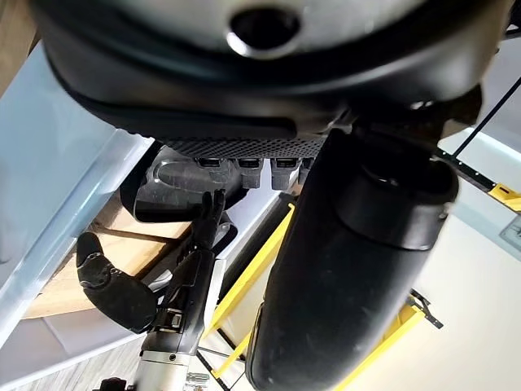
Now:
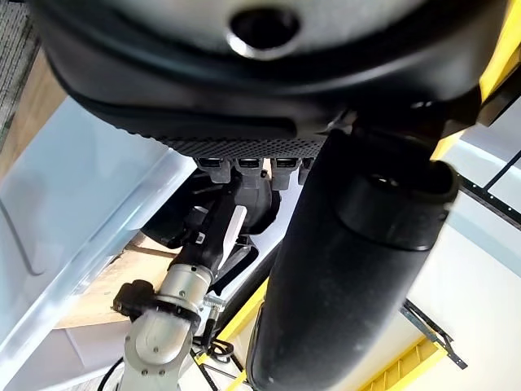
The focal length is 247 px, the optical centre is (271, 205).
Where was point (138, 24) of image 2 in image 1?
on the gripper
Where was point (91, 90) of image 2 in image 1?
on the gripper
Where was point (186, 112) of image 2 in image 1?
on the gripper
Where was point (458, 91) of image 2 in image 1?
on the gripper
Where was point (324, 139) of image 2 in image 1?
on the gripper
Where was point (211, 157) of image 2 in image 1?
on the gripper
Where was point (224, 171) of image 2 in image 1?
on the gripper
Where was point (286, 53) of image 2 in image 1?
on the gripper
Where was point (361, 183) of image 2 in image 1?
on the gripper
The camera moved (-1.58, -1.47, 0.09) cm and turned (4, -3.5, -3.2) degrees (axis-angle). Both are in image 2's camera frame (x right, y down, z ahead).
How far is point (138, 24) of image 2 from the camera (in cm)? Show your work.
In image 1: it moves with the camera, so can't triangulate
Depth ~ 5.0 cm
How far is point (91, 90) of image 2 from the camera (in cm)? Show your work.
In image 1: it moves with the camera, so can't triangulate
Depth ~ 6.2 cm
